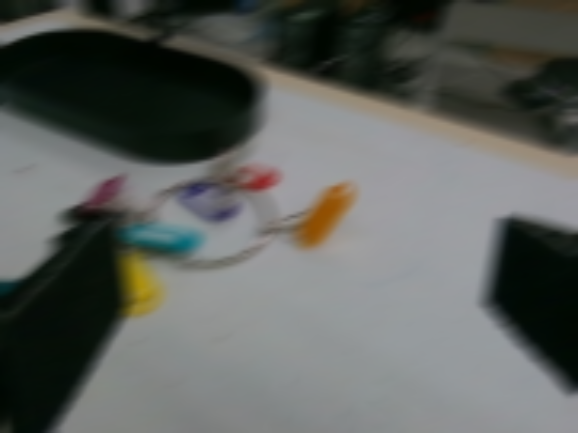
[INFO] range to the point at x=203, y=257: 25 cm.
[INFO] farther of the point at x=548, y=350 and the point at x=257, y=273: The point at x=257, y=273.
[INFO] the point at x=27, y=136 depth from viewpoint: 33 cm.
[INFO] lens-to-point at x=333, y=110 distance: 41 cm.
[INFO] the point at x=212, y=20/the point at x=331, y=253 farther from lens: The point at x=212, y=20.
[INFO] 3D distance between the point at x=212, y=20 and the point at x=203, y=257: 259 cm.
